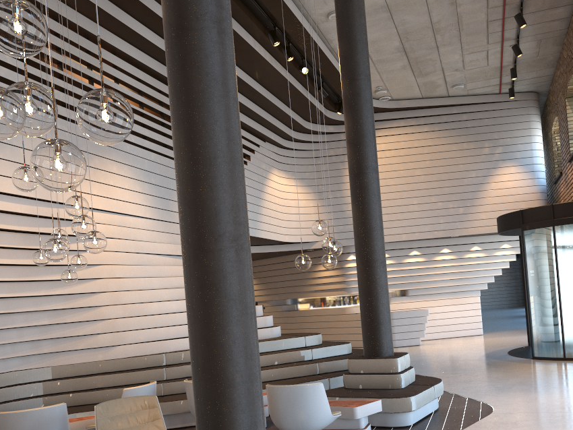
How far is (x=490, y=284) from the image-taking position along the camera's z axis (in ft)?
100

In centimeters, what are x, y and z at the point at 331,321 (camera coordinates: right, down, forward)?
(125, 297, 1633)

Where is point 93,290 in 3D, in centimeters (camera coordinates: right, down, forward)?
(-250, 98, 770)

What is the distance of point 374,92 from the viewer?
14412 mm

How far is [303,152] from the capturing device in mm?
15524

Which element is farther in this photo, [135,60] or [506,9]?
[506,9]

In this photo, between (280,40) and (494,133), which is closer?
(280,40)

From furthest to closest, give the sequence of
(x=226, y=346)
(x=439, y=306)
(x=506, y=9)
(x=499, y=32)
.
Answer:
(x=439, y=306) → (x=499, y=32) → (x=506, y=9) → (x=226, y=346)

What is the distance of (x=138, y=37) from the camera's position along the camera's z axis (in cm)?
895

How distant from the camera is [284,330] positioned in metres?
17.6

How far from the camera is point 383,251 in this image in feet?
24.0

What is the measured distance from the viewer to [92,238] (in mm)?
4301

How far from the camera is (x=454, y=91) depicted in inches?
581

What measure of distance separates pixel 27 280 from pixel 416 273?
11.0 metres

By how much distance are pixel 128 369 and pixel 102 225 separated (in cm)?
193

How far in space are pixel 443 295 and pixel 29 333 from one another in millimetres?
11739

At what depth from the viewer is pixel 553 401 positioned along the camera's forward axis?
6.93m

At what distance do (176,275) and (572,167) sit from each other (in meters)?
8.33

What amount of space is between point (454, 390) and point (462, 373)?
1.65 metres

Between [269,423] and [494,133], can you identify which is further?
[494,133]

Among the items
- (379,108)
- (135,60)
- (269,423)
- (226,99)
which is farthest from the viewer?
(379,108)

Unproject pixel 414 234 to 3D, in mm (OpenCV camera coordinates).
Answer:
(3247, 508, 15084)

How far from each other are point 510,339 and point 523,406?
8.21 metres
